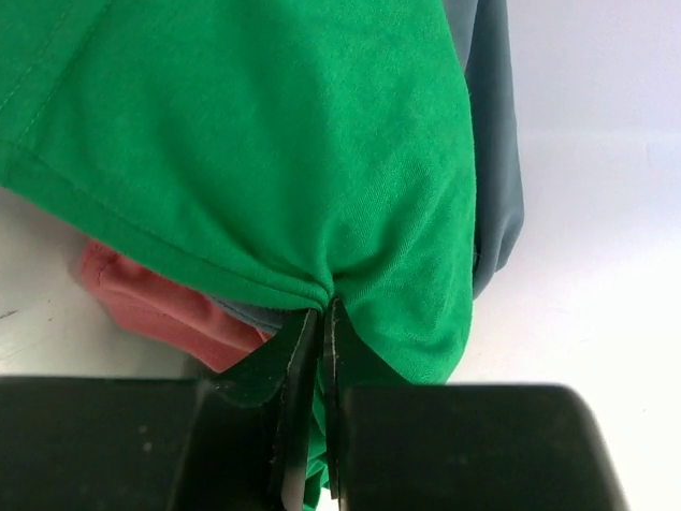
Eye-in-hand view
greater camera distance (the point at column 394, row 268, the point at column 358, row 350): the point at column 394, row 268
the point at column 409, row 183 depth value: 0.131 m
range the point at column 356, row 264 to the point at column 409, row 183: 0.030 m
